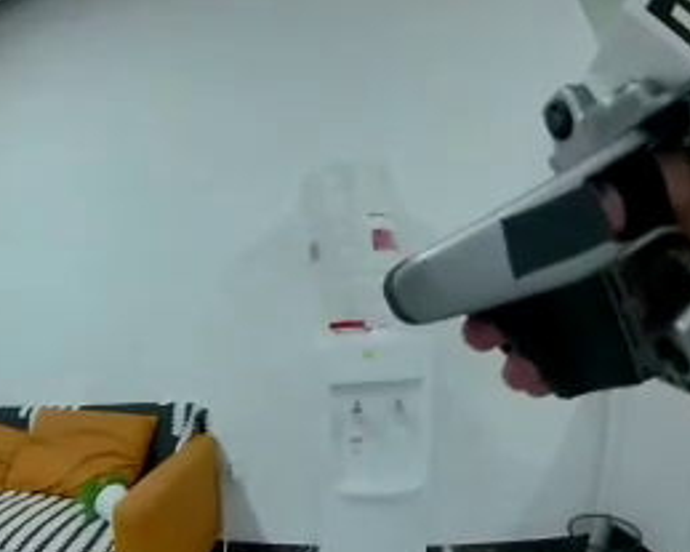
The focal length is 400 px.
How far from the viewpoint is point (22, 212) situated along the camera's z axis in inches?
56.38

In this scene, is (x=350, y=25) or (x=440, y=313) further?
(x=350, y=25)

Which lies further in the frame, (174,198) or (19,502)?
(174,198)

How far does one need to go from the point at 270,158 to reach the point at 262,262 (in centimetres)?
38.7

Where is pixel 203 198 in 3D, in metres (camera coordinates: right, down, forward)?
(-0.500, -0.305, 1.482)

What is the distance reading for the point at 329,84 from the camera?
157.0 centimetres

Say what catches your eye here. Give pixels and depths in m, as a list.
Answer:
- orange sofa [46, 500]: 0.916 m

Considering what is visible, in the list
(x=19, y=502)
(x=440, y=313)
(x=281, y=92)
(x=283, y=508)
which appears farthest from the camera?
(x=281, y=92)

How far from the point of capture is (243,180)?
1.502 m

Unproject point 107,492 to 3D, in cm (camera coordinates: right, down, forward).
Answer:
(-60.4, 58.5, 85.2)

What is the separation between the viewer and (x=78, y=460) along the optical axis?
1045 millimetres

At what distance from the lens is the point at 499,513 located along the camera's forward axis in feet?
4.683

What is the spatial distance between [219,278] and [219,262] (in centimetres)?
5.9

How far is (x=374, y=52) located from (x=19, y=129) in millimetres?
1560

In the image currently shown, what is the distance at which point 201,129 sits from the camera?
152.0 centimetres

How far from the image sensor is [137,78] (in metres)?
1.536

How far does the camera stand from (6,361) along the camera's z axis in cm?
133.8

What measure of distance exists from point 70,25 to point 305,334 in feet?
5.924
